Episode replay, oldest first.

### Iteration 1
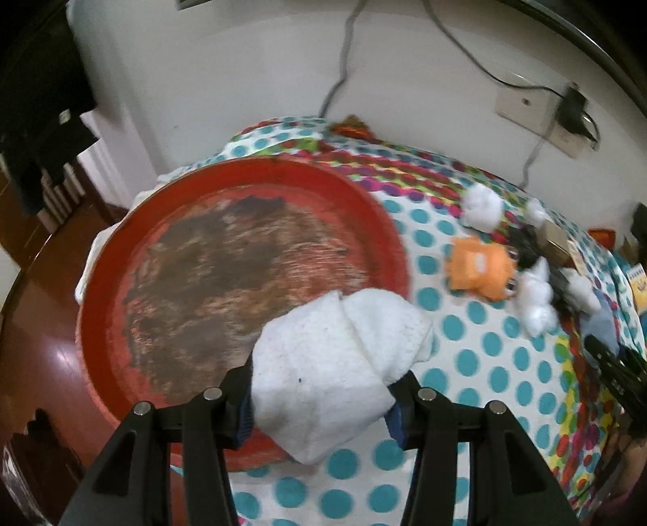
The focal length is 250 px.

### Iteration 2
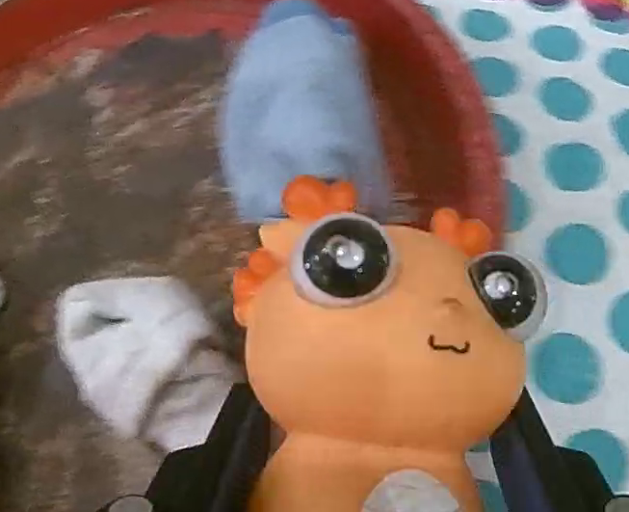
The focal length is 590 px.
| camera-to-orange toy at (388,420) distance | 90 mm |
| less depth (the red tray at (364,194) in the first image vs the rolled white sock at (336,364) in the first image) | the rolled white sock |
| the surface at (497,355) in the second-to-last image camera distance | 173 mm |
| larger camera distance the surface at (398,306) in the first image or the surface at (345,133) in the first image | the surface at (345,133) in the first image |
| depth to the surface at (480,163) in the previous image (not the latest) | 326 mm |
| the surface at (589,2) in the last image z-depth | 252 mm |
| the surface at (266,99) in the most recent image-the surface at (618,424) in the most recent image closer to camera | the surface at (618,424) in the most recent image |
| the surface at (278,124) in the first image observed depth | 355 mm |
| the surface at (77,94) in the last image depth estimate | 277 mm |
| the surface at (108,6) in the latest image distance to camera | 295 mm |
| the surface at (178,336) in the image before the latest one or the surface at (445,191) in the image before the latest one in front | the surface at (178,336) in the image before the latest one |
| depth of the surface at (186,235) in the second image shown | 225 mm |
